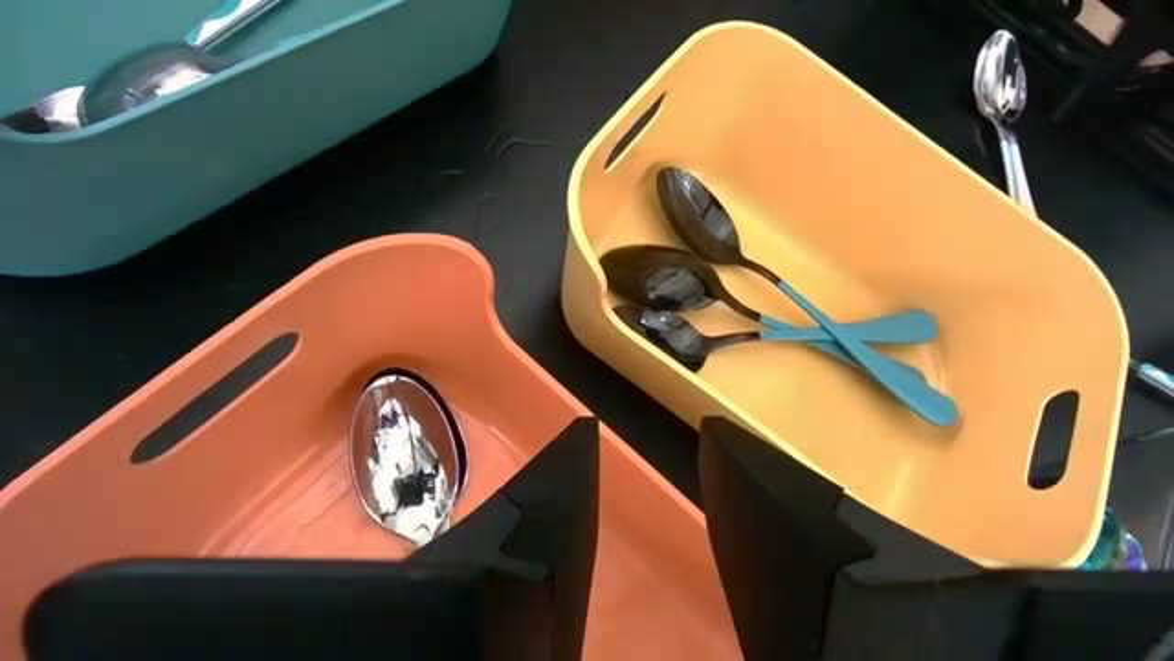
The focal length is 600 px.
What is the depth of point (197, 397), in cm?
14.5
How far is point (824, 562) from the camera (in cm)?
6.0
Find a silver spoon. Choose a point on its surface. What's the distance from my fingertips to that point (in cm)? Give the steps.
Where the fingertips would meet: at (647, 440), depth ≈ 11.0 cm
Silver spoon: at (406, 456), depth ≈ 19.5 cm
Forward = object depth - fingertip depth = 19.5 - 11.0 = 8.5 cm
Right of the fingertips ≈ -7.1 cm
Down from the fingertips ≈ 2.0 cm
Total distance = √(forward² + right² + down²) = √(8.5² + (-7.1)² + 2.0²) = 11.3 cm
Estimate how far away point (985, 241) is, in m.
0.252
